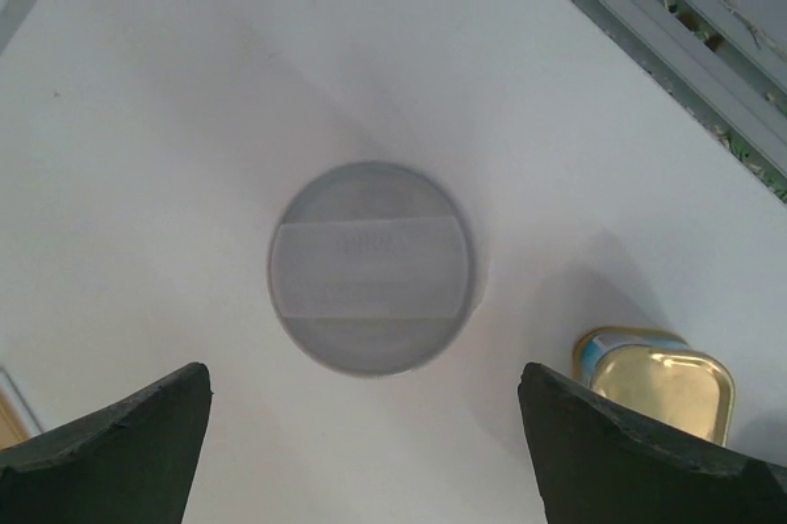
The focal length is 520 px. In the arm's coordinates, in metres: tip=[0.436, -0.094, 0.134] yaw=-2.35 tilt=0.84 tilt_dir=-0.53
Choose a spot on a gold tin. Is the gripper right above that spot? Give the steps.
Gold tin: pixel (643, 368)
Going straight down, the gripper lands at: (370, 368)
Gap right in the picture ≈ 0.092 m
Gap up in the picture ≈ -0.008 m
Picture right, in the arm's axes = (cos(yaw), sin(yaw)) = (cos(-2.35), sin(-2.35)) = (-0.703, -0.711)
Picture up, in the arm's axes = (-sin(yaw), cos(yaw)) = (0.711, -0.703)
Move = gap right · picture right + gap up · picture up = 0.092 · (-0.703, -0.711) + (-0.008) · (0.711, -0.703) = (-0.070, -0.060) m
Goal = tip + move = (0.436, -0.094) + (-0.070, -0.060) = (0.366, -0.154) m
Distance to move = √((-0.070)² + (-0.060)²) = 0.092 m
Lined up (within 0.02 m)? 0.092 ≥ 0.02, so no
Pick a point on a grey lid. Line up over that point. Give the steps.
Grey lid: pixel (371, 272)
Going straight down, the gripper lands at: (370, 368)
Gap right in the picture ≈ 0.000 m
Gap up in the picture ≈ 0.028 m
Picture right, in the arm's axes = (cos(yaw), sin(yaw)) = (cos(-2.35), sin(-2.35)) = (-0.703, -0.711)
Picture up, in the arm's axes = (-sin(yaw), cos(yaw)) = (0.711, -0.703)
Move = gap right · picture right + gap up · picture up = 0.000 · (-0.703, -0.711) + 0.028 · (0.711, -0.703) = (0.020, -0.020) m
Goal = tip + move = (0.436, -0.094) + (0.020, -0.020) = (0.456, -0.114) m
Distance to move = √(0.020² + (-0.020)²) = 0.028 m
Lined up before moving (within 0.02 m)? 0.028 ≥ 0.02, so no
